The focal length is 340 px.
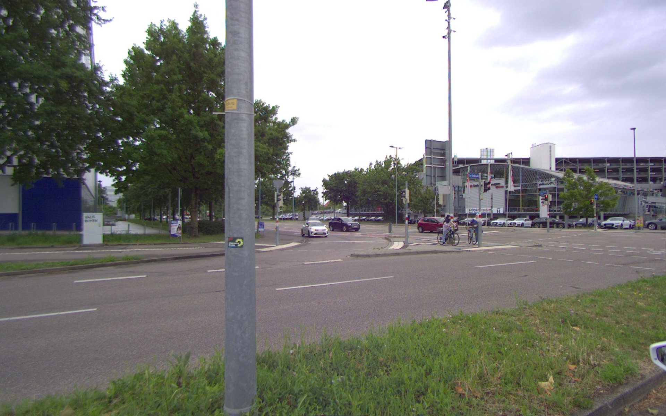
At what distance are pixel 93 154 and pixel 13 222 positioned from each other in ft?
49.4

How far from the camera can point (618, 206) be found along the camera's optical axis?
6494 cm

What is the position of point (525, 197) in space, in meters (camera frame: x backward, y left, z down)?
(-64.84, -36.06, -2.32)

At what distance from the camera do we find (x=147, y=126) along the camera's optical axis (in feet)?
63.9

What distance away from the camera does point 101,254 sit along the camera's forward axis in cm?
1123

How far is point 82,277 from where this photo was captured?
823cm

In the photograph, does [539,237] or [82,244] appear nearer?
[82,244]

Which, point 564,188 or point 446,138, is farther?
point 564,188

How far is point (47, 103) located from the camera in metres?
17.0

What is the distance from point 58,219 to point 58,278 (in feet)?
95.9

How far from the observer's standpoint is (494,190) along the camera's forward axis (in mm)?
66789

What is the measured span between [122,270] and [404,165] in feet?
189

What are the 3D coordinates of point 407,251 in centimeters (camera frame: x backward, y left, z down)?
(-1337, -280, 155)

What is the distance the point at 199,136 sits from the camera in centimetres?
2118

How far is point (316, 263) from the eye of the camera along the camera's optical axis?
10518 millimetres

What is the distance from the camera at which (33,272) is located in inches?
365

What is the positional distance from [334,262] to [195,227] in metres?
19.1

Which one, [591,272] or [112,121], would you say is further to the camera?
[112,121]

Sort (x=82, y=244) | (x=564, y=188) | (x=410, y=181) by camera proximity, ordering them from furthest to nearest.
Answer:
1. (x=410, y=181)
2. (x=564, y=188)
3. (x=82, y=244)

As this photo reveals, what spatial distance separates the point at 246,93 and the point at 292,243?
19024mm

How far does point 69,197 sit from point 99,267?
27.6 m

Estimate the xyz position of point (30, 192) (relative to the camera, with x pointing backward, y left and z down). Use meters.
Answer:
(-29.87, 26.72, -1.47)

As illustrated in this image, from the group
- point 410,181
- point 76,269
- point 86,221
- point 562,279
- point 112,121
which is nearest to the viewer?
point 562,279
